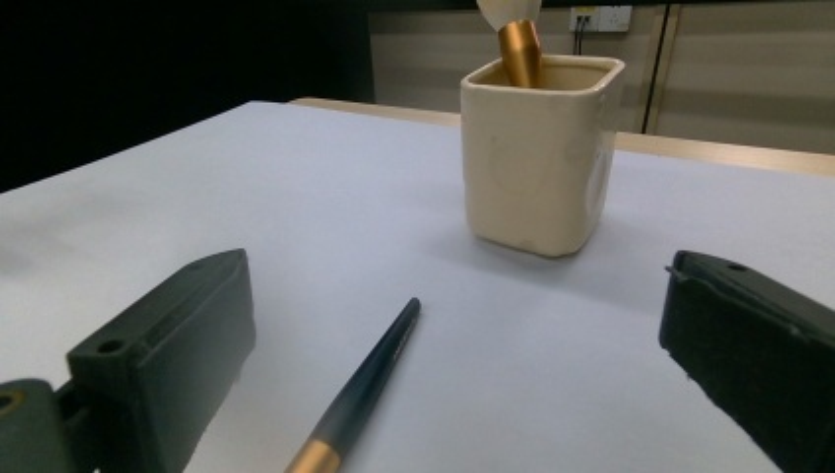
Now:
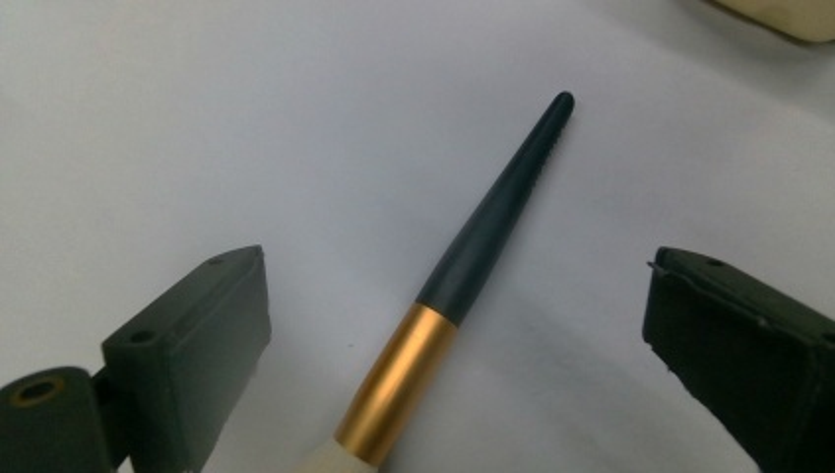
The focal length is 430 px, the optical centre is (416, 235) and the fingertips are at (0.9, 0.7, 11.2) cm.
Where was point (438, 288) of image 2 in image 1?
[325, 428]
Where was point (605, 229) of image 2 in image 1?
[452, 377]
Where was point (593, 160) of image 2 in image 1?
[438, 336]
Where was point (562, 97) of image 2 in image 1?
[412, 300]
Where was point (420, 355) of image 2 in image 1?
out of view
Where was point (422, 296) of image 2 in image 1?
[314, 435]
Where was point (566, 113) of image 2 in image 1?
[415, 309]
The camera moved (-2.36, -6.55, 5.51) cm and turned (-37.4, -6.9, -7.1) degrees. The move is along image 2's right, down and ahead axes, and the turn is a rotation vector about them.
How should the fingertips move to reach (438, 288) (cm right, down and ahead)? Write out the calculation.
Same point in image 1: (325, 428)
Lens distortion: small
Corrected for the turn = (325, 428) rotated by (37.4, 6.9, 7.1) degrees = (379, 125)
Parallax in y = 125 - 288 = -163 px
Pixels from centre = 125 - 235 = -110 px
Depth = (focal length * move down - pixels from centre * move ahead) / parallax = (430 * (-6.55) - (-110) * 5.51) / (-163) = (-2816.5 - (-606.1)) / (-163) = -2210.4 / (-163) = 13.6 cm
Right of the camera = (x - centre x) * depth / focal length = (438 - 416) * 13.6 / 430 = 0.7 cm
Down from the camera = (y - centre y) * depth / focal length = (288 - 235) * 13.6 / 430 = 1.7 cm
Offset = (right, down, depth) - fingertips = (0.7, 1.7, 13.6) - (0.9, 0.7, 11.2) = (-0.2, 1.0, 2.4) cm
Would the fingertips close on that exact spot? no
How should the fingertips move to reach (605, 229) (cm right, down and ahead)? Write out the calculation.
Same point in image 1: (452, 377)
Lens distortion: small
Corrected for the turn = (452, 377) rotated by (37.4, 6.9, 7.1) degrees = (507, 93)
Parallax in y = 93 - 229 = -136 px
Pixels from centre = 93 - 235 = -142 px
Depth = (focal length * move down - pixels from centre * move ahead) / parallax = (430 * (-6.55) - (-142) * 5.51) / (-136) = (-2816.5 - (-782.42)) / (-136) = -2034.08 / (-136) = 15.0 cm
Right of the camera = (x - centre x) * depth / focal length = (605 - 416) * 15.0 / 430 = 6.6 cm
Down from the camera = (y - centre y) * depth / focal length = (229 - 235) * 15.0 / 430 = -0.2 cm
Offset = (right, down, depth) - fingertips = (6.6, -0.2, 15.0) - (0.9, 0.7, 11.2) = (5.7, -0.9, 3.8) cm
Would the fingertips close on that exact spot? no
